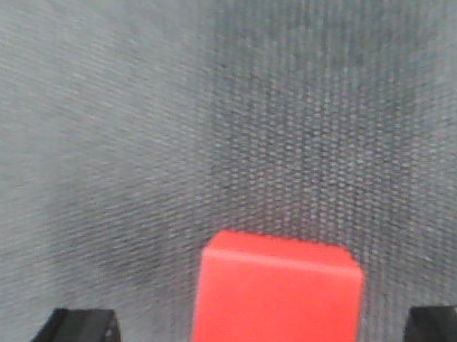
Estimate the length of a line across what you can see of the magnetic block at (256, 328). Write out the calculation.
Physical size ≈ 3.5 cm
Edge pixels: (194, 321), (354, 341)
Apparent size = sqrt((354 - 194)^2 + (341 - 321)^2) = 161 px
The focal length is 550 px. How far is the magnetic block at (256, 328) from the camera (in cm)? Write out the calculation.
Distance from the camera = focal length * physical size / apparent size = 550 * 3.5 / 161 = 12.0 cm
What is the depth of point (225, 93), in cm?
15.7
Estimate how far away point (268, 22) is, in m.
0.16
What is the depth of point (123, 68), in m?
0.16
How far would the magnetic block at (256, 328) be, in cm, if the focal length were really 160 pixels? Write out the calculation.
Distance from the camera = focal length * physical size / apparent size = 160 * 3.5 / 161 = 3.5 cm
